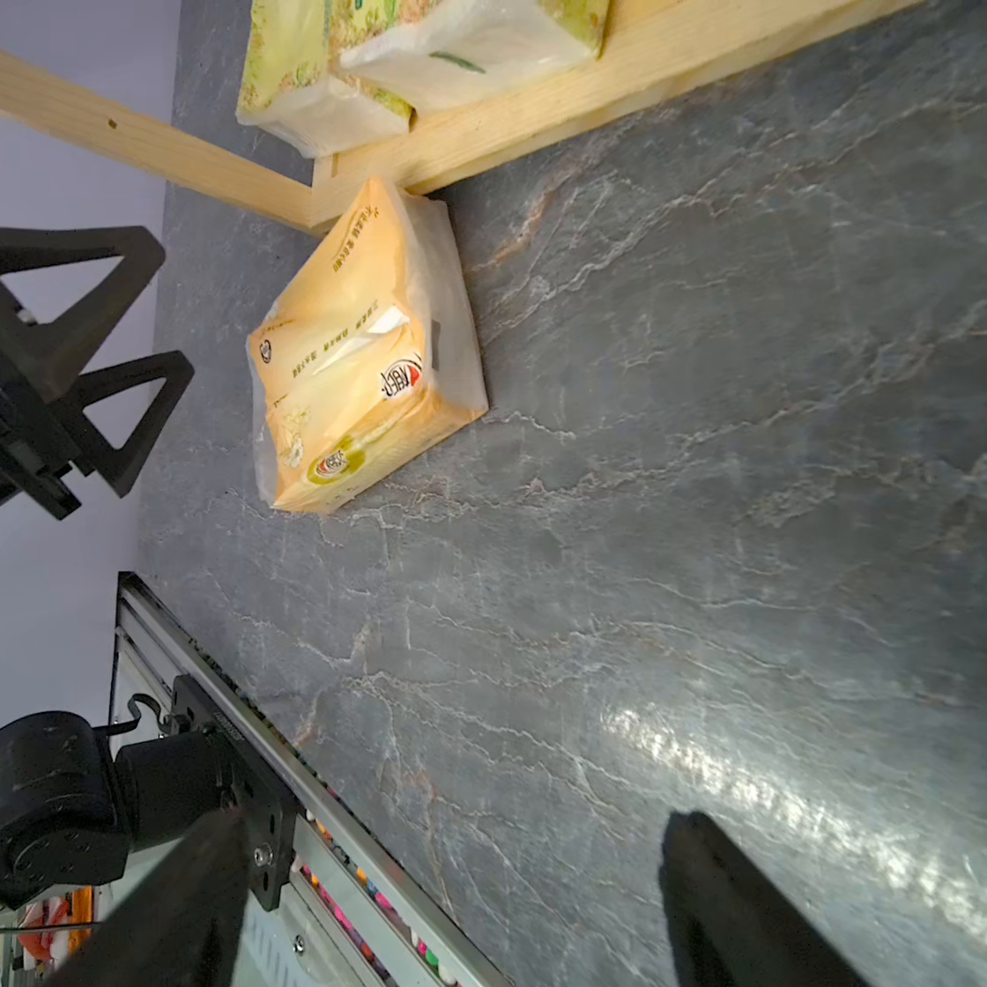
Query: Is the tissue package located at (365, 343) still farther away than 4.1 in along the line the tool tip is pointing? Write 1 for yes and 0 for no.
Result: 1
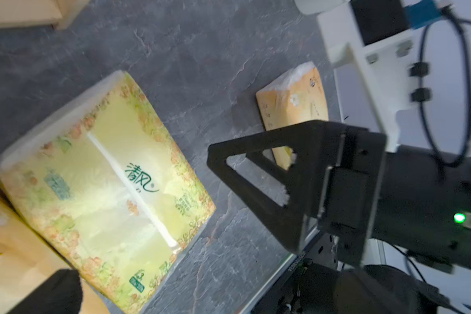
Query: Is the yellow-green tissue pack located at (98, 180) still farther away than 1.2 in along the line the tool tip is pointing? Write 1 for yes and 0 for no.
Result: 1
